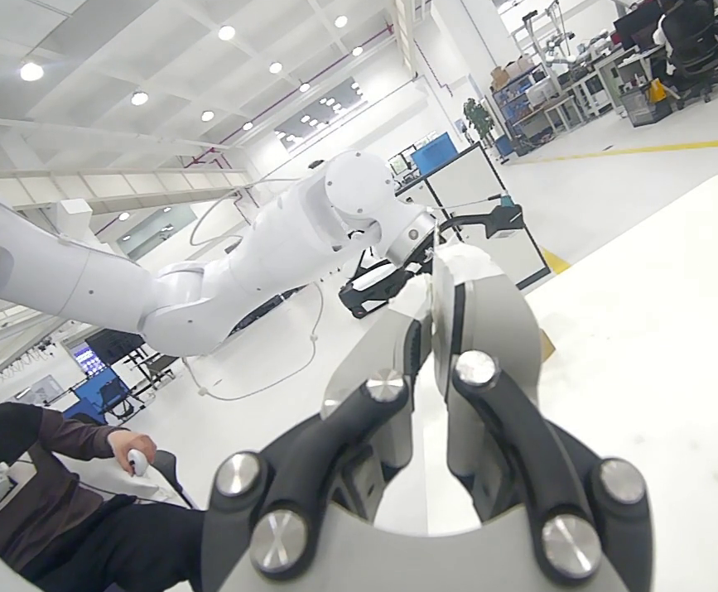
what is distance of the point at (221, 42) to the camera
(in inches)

Roughly 174.9 in.

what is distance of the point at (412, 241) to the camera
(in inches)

Roughly 17.4 in.

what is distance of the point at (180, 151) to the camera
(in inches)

Roughly 235.5 in.

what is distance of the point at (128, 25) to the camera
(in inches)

Roughly 141.8 in.

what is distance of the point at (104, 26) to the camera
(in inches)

Roughly 135.3 in.

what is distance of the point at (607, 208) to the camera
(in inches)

Roughly 94.9 in.

